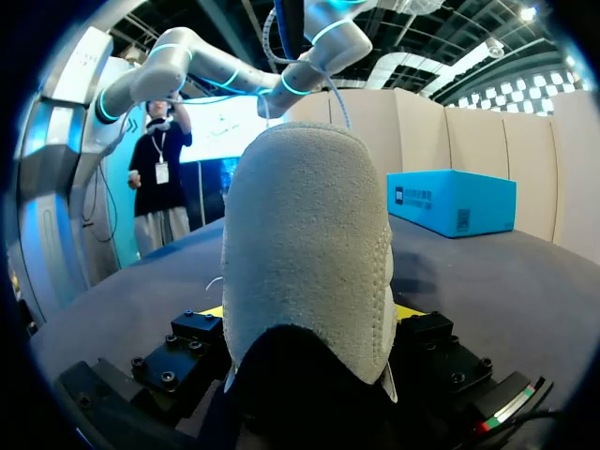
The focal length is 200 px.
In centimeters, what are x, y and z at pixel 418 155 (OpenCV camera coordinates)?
(103.6, -74.3, 164.3)

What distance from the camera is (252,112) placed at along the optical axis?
159.5cm

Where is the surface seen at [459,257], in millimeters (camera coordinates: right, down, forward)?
(231, 42, 247)

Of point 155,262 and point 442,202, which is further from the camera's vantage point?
point 442,202

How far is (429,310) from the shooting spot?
145mm

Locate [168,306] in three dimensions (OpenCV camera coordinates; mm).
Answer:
(-154, 80, 157)

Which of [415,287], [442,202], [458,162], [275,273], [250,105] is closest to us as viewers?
[275,273]

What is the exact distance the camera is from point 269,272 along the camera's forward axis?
0.066 meters

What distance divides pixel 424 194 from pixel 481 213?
15.7 centimetres

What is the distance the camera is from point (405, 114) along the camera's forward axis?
151.5 cm

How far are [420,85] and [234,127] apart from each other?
217.92 inches

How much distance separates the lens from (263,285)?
65mm

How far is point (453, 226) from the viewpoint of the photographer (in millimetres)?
336

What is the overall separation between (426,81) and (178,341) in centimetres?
645.9

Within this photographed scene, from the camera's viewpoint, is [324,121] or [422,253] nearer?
[422,253]

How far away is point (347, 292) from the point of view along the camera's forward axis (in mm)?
64

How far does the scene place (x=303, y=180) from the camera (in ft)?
0.226

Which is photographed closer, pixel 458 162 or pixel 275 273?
pixel 275 273

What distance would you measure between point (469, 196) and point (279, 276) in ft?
1.431

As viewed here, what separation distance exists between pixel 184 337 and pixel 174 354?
1.8 centimetres

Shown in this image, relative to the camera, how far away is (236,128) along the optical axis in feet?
5.181

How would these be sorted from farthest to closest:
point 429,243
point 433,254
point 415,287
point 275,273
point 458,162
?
1. point 458,162
2. point 429,243
3. point 433,254
4. point 415,287
5. point 275,273
